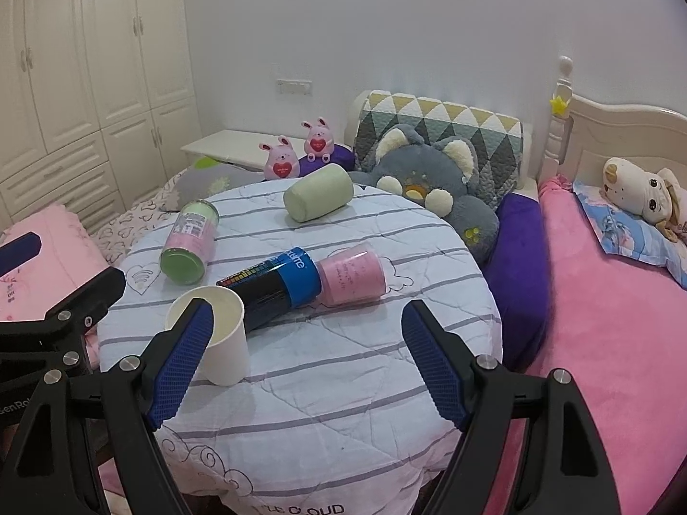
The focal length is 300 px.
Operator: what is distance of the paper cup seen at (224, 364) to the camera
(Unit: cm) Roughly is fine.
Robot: 23 cm
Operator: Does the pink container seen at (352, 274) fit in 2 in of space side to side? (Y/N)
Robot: N
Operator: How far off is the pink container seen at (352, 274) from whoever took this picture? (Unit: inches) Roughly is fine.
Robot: 12 in
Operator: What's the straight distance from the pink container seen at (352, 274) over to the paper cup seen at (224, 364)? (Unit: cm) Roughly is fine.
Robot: 16 cm
